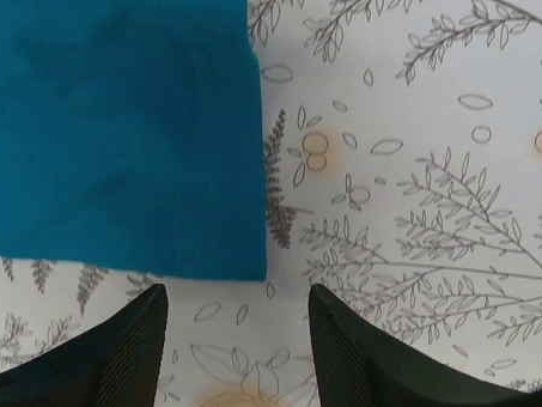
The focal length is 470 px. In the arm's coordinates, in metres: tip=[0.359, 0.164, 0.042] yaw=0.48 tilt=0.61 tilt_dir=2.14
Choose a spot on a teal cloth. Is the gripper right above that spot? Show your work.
Teal cloth: at (61, 104)
Where the gripper would land: (242, 265)
Gap right in the image ≈ -0.063 m
Gap up in the image ≈ 0.059 m
Image right, in the arm's axes = (cos(yaw), sin(yaw)) = (cos(0.48), sin(0.48)) = (0.887, 0.462)
Image up, in the arm's axes = (-sin(yaw), cos(yaw)) = (-0.462, 0.887)
Move = gap right × image right + gap up × image up = -0.063 × (0.887, 0.462) + 0.059 × (-0.462, 0.887) = (-0.083, 0.023) m
New position = tip + move = (0.359, 0.164) + (-0.083, 0.023) = (0.276, 0.187) m
Distance to move = √((-0.083)² + 0.023²) = 0.086 m
Lined up (within 0.02 m)? 0.086 ≥ 0.02, so no
